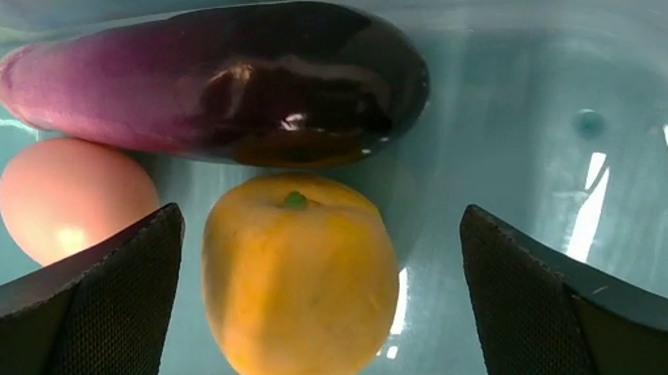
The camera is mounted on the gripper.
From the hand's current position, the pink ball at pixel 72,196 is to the left.
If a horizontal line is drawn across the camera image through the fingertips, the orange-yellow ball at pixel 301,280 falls below it.
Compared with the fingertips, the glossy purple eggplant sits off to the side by 2.8 centimetres left.
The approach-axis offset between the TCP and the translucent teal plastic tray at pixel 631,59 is 3.7 centimetres.
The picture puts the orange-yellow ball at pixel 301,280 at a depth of 12.8 centimetres.
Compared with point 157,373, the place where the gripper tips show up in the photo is higher.
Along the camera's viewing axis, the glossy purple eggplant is 13.3 centimetres out.
